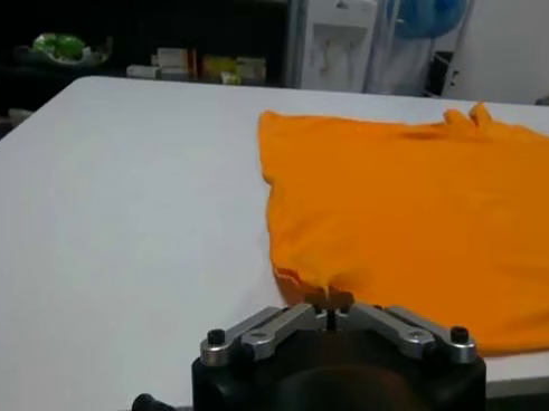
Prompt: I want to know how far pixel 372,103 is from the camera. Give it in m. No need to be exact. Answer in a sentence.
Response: That's 0.69 m.

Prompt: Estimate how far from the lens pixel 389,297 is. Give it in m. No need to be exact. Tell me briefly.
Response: Depth: 0.30 m.

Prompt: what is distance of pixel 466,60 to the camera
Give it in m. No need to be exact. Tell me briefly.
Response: 1.96 m, roughly.

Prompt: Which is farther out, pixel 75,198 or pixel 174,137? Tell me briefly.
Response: pixel 174,137

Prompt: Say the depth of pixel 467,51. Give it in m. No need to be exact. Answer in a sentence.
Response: That's 1.94 m.

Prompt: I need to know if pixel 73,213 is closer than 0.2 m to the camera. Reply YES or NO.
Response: NO

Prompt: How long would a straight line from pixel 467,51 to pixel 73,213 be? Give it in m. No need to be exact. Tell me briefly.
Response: Close to 2.19 m.

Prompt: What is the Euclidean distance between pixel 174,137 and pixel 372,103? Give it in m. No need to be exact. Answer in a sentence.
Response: My estimate is 0.38 m.

